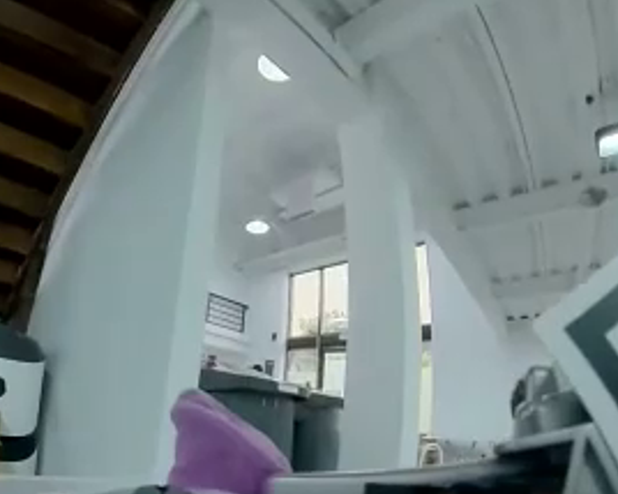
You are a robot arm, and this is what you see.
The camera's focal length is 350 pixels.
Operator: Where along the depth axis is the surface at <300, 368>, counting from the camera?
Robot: Approx. 7.45m.
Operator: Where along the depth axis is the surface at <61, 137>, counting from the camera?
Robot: Approx. 1.42m.
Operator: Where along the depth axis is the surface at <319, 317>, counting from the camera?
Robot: Approx. 7.79m.
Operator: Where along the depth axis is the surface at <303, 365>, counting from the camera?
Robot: Approx. 7.44m.
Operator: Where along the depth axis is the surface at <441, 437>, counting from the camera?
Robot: Approx. 5.61m.
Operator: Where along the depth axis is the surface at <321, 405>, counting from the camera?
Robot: Approx. 1.55m.
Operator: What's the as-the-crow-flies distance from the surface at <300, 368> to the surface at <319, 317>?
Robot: Approx. 1.18m.
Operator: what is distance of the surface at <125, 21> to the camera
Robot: Approx. 1.28m.
